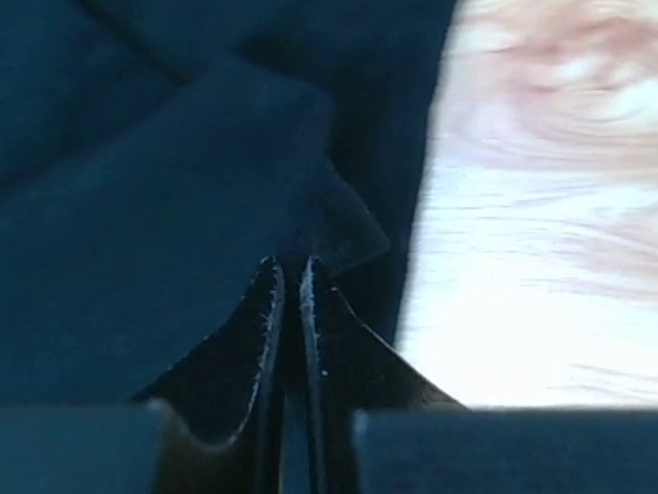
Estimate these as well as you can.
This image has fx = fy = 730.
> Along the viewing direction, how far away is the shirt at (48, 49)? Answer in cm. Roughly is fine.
16 centimeters
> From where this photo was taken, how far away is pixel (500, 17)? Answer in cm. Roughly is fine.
17 centimeters
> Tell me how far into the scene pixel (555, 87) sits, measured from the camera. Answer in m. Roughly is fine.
0.18 meters
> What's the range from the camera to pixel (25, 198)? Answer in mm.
170 millimeters
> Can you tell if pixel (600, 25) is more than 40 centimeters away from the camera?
no
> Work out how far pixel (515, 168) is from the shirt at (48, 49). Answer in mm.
117 millimeters
